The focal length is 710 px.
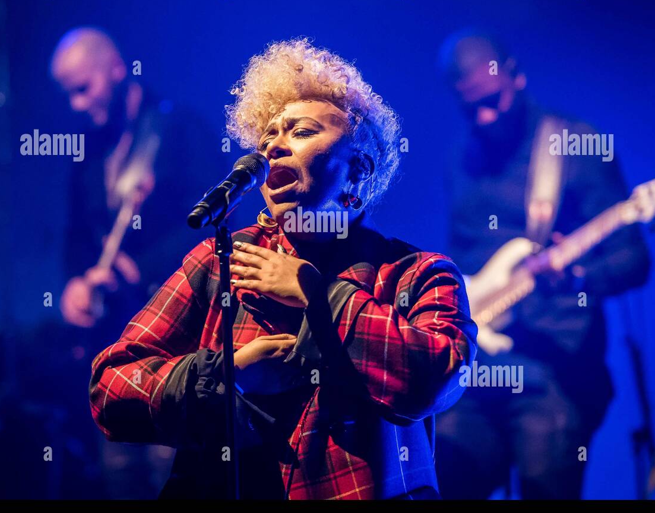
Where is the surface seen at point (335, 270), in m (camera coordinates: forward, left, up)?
(2.04, -0.02, -0.04)

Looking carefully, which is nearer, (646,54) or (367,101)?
(367,101)

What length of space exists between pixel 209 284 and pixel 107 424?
0.47 meters

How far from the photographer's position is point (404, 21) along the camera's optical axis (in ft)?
9.20

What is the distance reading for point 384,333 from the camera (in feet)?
5.88

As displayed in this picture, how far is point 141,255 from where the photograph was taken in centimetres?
278

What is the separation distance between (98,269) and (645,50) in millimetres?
2333

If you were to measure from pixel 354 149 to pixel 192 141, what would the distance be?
2.95 feet

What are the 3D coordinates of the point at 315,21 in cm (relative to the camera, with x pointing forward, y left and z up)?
(277, 5, 92)

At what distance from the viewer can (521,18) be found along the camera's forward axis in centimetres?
280

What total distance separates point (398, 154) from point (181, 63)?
920 mm

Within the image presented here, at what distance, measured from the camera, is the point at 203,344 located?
200 centimetres

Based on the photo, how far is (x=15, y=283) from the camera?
2.76 metres

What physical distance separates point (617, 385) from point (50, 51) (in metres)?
2.59

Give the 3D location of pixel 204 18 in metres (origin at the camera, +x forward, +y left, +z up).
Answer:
(2.81, 0.49, 0.94)

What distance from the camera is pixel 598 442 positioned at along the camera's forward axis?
2821 mm

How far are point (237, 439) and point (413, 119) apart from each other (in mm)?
1495

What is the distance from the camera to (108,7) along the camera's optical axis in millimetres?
2773

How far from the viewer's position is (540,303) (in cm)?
290
